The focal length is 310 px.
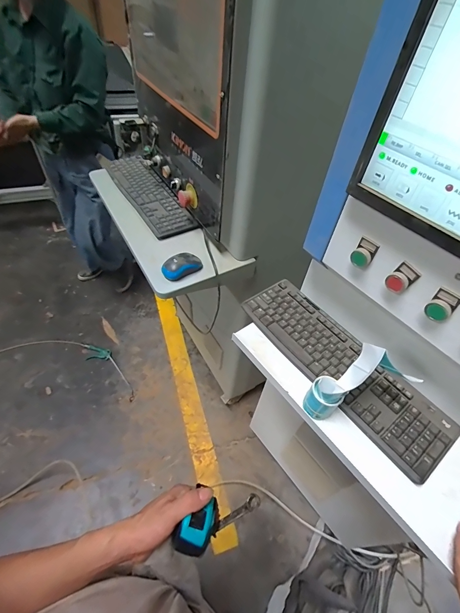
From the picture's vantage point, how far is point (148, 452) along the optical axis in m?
1.47

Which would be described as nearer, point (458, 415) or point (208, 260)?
point (458, 415)

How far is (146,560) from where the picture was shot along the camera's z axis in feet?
1.35

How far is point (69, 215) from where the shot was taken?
1.75 metres

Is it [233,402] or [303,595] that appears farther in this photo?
[233,402]

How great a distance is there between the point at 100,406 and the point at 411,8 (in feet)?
5.69

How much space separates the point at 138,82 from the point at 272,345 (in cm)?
81.9

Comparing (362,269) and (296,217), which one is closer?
(362,269)

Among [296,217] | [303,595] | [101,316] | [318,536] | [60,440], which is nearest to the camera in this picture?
[296,217]

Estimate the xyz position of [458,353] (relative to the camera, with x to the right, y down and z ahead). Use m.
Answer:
(0.329, 0.068, 0.443)

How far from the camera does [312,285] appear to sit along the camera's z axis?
69.6 cm

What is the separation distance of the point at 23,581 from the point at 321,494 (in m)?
1.02

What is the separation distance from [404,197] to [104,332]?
1739 millimetres

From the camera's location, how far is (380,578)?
117.8cm

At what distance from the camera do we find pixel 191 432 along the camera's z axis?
1.52 meters

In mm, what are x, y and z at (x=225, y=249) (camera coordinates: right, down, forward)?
(-11, -150, 808)

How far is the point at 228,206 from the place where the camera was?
0.69m

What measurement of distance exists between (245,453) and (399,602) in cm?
75.7

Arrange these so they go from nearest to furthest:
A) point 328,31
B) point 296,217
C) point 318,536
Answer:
point 328,31, point 296,217, point 318,536

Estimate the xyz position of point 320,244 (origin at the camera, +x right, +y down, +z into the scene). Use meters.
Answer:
(0.161, -0.109, 0.547)

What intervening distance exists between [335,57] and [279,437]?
46.47 inches

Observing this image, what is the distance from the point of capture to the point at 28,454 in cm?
144.6

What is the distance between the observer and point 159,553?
0.41 meters
